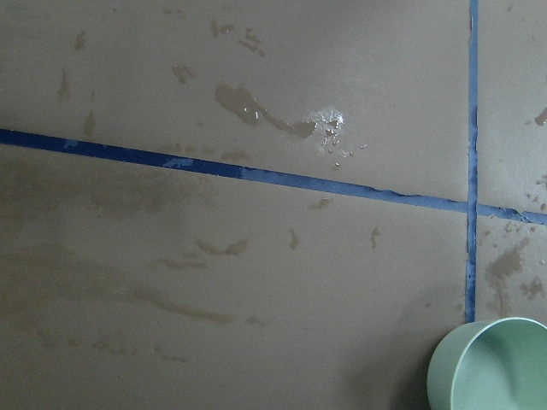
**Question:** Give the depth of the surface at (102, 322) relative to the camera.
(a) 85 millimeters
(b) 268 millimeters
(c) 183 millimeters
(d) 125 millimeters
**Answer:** b

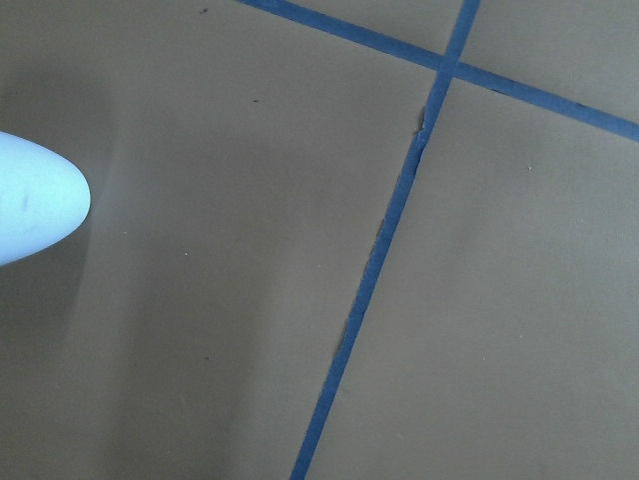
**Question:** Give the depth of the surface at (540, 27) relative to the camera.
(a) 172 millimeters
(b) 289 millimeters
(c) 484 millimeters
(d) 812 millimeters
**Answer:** b

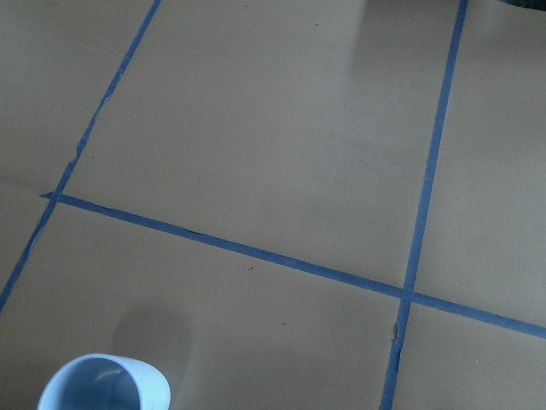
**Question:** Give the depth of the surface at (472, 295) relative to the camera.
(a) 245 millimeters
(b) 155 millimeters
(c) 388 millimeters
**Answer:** c

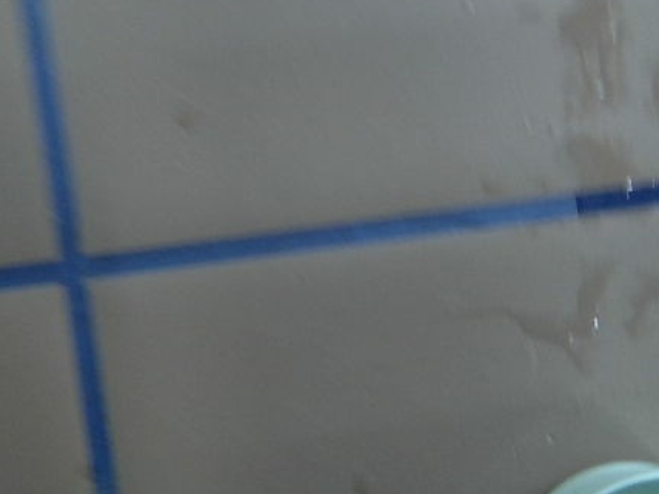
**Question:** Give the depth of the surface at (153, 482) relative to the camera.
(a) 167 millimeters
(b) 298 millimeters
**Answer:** b

